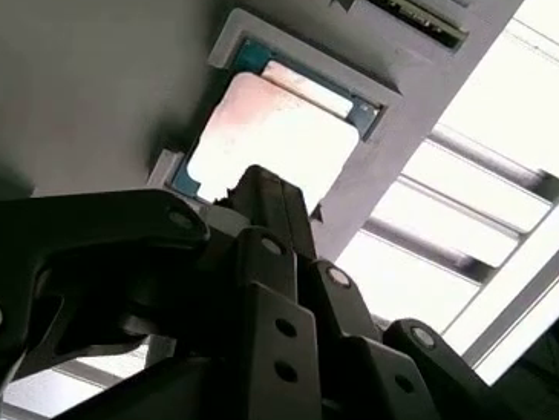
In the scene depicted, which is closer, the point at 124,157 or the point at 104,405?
the point at 104,405

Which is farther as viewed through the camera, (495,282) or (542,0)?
(495,282)

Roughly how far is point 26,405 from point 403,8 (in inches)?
8.92

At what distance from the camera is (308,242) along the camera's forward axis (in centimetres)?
14.9

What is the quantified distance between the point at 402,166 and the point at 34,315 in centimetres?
14.4

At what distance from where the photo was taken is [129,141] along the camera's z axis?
0.198 meters

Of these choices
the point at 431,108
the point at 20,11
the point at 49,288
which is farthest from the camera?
the point at 431,108

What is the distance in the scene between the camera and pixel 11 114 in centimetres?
19.1

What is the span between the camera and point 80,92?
7.45 inches

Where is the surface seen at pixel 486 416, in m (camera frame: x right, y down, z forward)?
(0.036, 0.036, 0.106)

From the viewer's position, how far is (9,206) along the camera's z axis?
9.5cm

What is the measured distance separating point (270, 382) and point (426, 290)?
0.562 feet

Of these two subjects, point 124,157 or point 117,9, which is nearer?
point 117,9

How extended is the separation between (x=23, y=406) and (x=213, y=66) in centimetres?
18.0

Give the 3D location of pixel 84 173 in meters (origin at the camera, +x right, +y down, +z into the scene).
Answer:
(-0.066, -0.012, 0.203)

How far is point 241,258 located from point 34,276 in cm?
4.4

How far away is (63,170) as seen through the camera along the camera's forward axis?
20.2cm

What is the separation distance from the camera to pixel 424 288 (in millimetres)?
242

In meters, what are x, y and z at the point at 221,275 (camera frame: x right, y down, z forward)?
(-0.011, 0.012, 0.114)

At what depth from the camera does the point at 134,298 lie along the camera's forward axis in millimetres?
109

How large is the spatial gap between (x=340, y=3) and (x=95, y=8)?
2.80 inches

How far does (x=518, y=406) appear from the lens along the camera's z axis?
4.695ft

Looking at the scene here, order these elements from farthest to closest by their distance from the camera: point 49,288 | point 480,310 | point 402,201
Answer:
point 480,310 > point 402,201 > point 49,288
